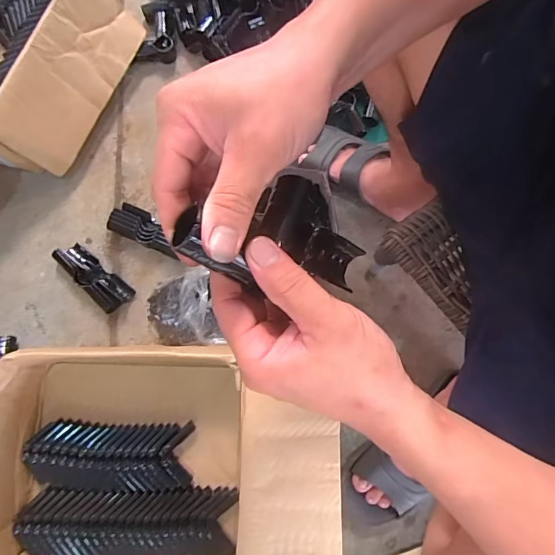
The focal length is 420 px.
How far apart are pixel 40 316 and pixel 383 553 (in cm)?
65.8

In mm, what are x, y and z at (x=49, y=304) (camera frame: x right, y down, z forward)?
(-378, 45, 693)

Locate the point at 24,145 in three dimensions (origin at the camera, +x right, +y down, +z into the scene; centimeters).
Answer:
(-39.2, -20.4, 64.7)

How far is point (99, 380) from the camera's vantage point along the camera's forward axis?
2.157 ft

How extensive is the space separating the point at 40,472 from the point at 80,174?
47.9cm

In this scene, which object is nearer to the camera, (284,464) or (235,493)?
(284,464)

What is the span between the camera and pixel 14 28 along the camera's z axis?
72.4 centimetres

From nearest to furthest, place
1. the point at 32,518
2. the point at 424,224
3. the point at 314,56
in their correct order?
1. the point at 314,56
2. the point at 424,224
3. the point at 32,518

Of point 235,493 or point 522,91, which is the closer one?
point 522,91

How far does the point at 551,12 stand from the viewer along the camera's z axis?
35.1 centimetres

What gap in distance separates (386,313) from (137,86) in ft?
1.963

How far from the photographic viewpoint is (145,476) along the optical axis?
0.610m

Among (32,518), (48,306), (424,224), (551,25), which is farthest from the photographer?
(48,306)

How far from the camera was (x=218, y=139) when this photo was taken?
22.8 cm

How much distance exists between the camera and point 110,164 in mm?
736

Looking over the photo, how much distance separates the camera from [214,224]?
0.717ft

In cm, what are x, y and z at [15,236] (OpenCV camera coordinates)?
(-45.0, -7.0, 71.8)

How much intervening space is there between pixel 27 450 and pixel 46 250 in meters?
0.315

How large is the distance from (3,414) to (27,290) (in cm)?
20.7

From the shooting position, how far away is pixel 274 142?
219 mm

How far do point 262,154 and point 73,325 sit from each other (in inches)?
23.11

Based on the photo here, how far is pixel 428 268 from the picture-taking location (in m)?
0.503

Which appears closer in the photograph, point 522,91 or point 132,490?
point 522,91
